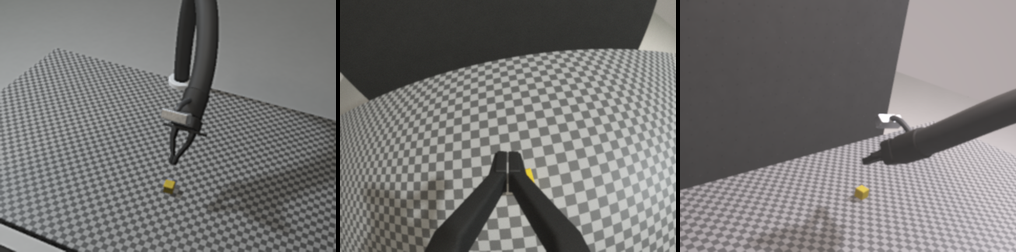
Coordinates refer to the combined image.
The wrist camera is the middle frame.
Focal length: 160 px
Prompt: Can you tell if the point at (675, 140) is more than 4 inches away from the camera? True or false?
Response: True

Prompt: Can you tell if the point at (515, 128) is more than 18 inches away from the camera? True or false?
Response: False

Prompt: Can you tell if the point at (463, 33) is more than 14 inches away from the camera? True or false?
Response: True

Prompt: Can you tell if the point at (476, 148) is more than 20 inches away from the camera? True or false?
Response: False

Prompt: Can you tell if the point at (674, 107) is more than 3.9 inches away from the camera? True or false?
Response: True

Prompt: Can you tell if the point at (453, 22) is more than 7.9 inches away from the camera? True or false?
Response: True

Prompt: I want to know how far the point at (514, 98) is from the camera. (Unit: inches)
Response: 10.3 inches from the camera.

Prompt: Distance from the point at (674, 107) to the point at (514, 98), in inches?
Response: Best guess: 13.4 inches.

